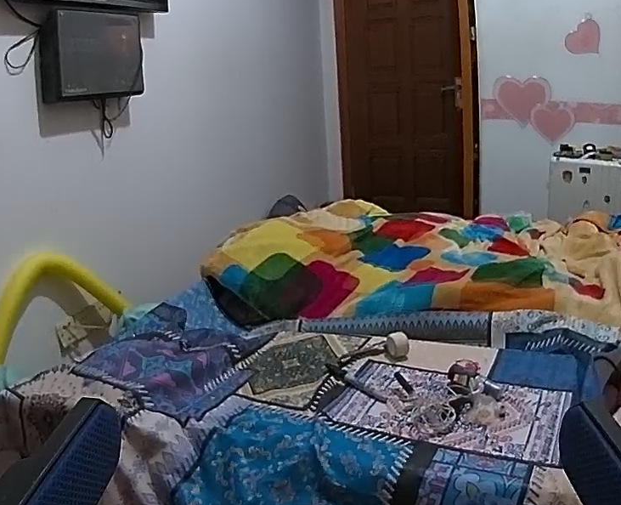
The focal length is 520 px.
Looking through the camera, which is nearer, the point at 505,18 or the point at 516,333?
the point at 516,333

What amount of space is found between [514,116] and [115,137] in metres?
1.764

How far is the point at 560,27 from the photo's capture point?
209.2 cm

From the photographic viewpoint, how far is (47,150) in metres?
1.401

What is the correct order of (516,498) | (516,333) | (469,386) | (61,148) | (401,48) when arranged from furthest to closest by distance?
(401,48)
(61,148)
(516,333)
(469,386)
(516,498)

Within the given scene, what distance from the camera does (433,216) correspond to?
159.4 centimetres

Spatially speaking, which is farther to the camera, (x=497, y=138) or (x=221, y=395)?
(x=497, y=138)

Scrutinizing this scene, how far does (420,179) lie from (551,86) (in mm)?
1153

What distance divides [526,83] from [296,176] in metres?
1.375

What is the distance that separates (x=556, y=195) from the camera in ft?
6.586

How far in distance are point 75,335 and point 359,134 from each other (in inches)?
89.96

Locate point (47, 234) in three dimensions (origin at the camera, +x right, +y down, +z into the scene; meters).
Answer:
(-0.784, -0.056, 1.422)

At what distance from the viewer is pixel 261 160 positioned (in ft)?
8.564

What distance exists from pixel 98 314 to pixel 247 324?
0.711 metres

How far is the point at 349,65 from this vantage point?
10.434 ft

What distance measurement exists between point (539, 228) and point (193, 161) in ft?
4.445

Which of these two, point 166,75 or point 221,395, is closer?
point 221,395

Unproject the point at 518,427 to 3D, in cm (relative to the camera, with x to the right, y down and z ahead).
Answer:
(25.8, 21.8, 59.1)

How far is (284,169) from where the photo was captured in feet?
9.309

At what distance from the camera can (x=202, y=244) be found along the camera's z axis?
2185 mm

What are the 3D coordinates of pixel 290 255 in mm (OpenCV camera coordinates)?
(-45, 7, 1194)

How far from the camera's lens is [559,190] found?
1.994 metres

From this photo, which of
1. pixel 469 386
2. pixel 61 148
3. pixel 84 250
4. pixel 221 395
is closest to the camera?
pixel 469 386
